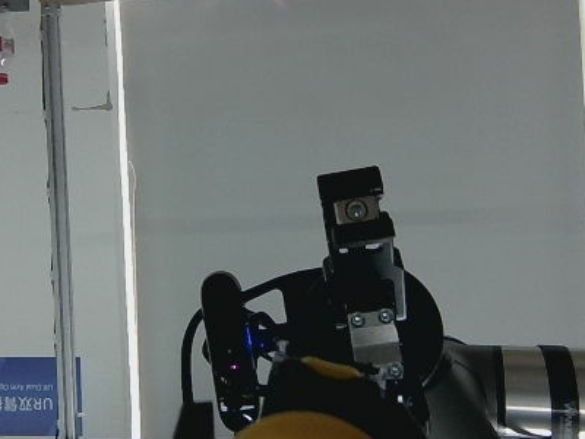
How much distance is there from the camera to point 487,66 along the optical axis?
2.464 metres

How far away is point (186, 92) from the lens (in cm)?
248.7

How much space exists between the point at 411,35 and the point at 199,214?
100.4 cm

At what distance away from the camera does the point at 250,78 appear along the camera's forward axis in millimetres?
2479

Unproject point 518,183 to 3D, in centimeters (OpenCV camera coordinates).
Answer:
(80.1, -12.9, 248.4)

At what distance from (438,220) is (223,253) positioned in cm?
78.8

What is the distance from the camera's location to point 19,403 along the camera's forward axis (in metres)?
2.524

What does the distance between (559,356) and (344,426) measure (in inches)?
18.76

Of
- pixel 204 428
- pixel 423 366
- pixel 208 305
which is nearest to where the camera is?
pixel 204 428

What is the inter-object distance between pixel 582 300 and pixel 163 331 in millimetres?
1512

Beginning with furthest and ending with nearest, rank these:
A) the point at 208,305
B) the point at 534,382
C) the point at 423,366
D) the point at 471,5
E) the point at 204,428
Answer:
the point at 471,5 → the point at 534,382 → the point at 208,305 → the point at 423,366 → the point at 204,428

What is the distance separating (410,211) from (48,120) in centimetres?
148.4

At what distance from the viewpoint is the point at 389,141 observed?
2485 mm

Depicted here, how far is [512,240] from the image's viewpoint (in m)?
2.494

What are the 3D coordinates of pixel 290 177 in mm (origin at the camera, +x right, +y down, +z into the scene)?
(-9, -153, 2495)

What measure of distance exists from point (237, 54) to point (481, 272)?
1.184 meters

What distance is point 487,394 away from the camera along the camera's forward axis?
561mm

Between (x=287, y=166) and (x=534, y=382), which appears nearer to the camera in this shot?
(x=534, y=382)

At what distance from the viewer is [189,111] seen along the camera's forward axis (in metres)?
2.490

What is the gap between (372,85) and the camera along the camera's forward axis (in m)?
2.473

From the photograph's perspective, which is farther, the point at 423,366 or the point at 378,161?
the point at 378,161

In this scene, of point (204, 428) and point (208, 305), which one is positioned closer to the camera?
point (204, 428)

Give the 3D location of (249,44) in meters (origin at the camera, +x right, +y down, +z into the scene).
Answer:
(-0.158, -0.642, 2.473)
